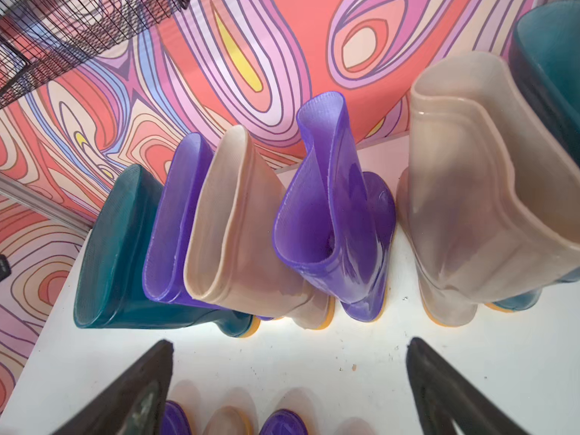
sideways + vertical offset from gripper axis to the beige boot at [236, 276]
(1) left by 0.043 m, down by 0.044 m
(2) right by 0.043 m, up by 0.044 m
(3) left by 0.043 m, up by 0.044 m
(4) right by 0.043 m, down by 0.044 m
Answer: 1
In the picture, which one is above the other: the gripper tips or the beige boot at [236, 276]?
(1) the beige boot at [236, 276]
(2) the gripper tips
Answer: 1
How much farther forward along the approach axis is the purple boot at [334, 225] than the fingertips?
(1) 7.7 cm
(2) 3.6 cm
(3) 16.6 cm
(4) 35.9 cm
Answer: 1
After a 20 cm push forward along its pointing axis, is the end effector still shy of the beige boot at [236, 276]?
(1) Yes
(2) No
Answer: 2
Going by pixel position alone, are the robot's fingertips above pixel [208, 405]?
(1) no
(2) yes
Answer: 2
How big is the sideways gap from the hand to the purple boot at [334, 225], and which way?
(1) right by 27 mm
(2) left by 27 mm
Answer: 1
